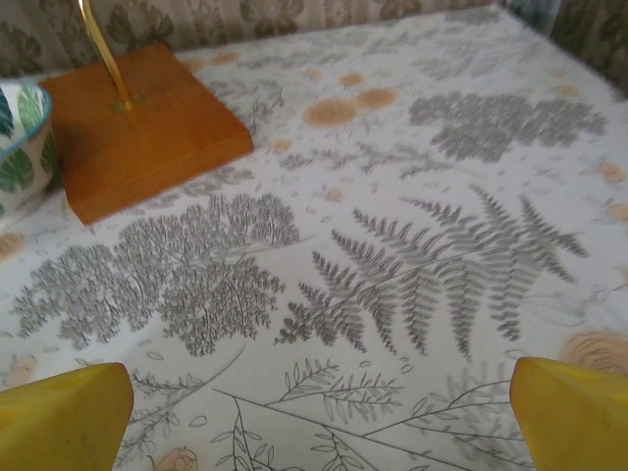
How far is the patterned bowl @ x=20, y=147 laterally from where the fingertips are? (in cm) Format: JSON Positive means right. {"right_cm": -16.1}
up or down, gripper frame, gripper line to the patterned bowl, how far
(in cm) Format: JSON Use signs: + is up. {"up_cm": 2.8}
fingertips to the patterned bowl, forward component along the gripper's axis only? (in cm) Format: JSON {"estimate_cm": 13.8}
